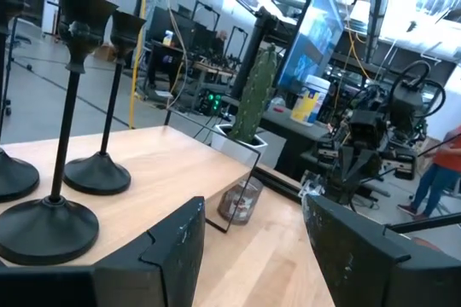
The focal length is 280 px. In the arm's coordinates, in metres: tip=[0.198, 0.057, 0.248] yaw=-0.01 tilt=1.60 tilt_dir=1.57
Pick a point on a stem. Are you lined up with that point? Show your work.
Stem: pixel (64, 128)
Going straight down, the gripper lands: below the image
Offset right in the image ≈ -0.115 m
Offset up in the image ≈ 0.080 m
Image right, in the arm's axes = (cos(yaw), sin(yaw)) = (cos(-0.01), sin(-0.01)) = (1.000, -0.010)
Image up, in the arm's axes = (-sin(yaw), cos(yaw)) = (0.010, 1.000)
Move = offset right · image right + offset up · image up = -0.115 · (1.000, -0.010) + 0.080 · (0.010, 1.000) = (-0.114, 0.081) m
Target = tip + move = (0.198, 0.057) + (-0.114, 0.081) = (0.084, 0.138) m
Distance to move = √((-0.114)² + 0.081²) = 0.140 m
Lined up (within 0.02 m)? 0.140 ≥ 0.02, so no
